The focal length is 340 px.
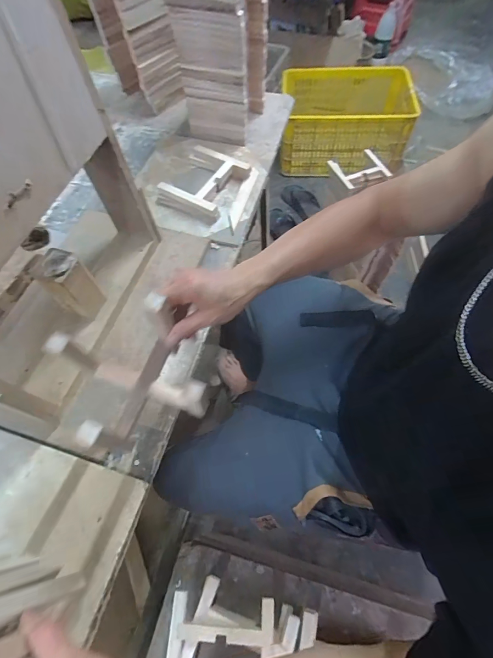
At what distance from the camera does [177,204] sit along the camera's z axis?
0.75 m

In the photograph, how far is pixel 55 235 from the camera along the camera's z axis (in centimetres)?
74.3

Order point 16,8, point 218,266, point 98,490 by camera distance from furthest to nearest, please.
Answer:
point 218,266, point 98,490, point 16,8

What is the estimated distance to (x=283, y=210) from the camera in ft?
5.23

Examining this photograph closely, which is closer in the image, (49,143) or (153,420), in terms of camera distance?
(49,143)

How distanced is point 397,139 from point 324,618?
5.604ft

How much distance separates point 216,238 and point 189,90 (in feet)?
1.23

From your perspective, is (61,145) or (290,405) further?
(290,405)

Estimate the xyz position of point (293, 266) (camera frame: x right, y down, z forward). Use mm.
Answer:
(66, -87, 471)

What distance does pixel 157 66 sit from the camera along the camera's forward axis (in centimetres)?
85.3

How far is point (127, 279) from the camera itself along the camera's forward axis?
2.110 feet

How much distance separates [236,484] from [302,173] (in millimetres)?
1581

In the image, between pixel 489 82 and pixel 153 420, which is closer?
pixel 153 420

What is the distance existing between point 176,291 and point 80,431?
0.616ft

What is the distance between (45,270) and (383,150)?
1.55 meters

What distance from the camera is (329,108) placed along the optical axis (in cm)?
171.5

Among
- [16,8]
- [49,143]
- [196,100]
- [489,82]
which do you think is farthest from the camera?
[489,82]

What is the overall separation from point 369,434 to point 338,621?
447mm

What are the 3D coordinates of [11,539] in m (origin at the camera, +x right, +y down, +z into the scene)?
(-0.329, 0.294, 0.471)

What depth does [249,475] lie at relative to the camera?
52.6 centimetres

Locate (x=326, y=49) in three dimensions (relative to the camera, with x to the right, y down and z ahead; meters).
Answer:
(0.418, -1.452, 1.751)

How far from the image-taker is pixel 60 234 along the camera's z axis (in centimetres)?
75.0

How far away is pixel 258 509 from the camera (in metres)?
0.51
